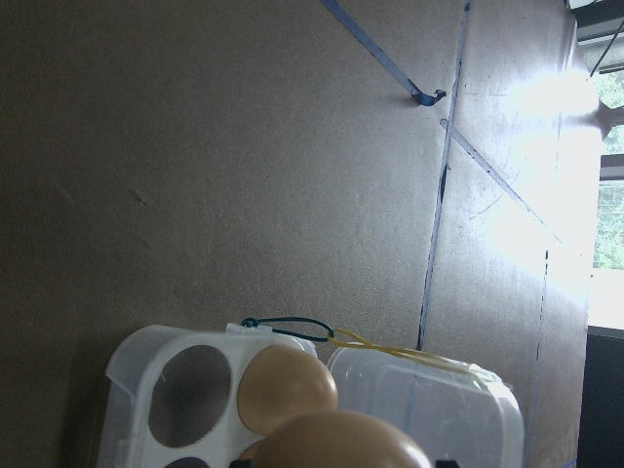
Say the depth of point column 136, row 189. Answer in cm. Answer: 20.5
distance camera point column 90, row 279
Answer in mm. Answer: 190
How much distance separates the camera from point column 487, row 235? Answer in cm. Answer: 53.3
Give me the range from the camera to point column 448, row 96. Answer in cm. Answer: 44.1
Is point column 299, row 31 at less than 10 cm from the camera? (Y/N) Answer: N.
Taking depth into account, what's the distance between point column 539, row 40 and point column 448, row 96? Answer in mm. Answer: 346
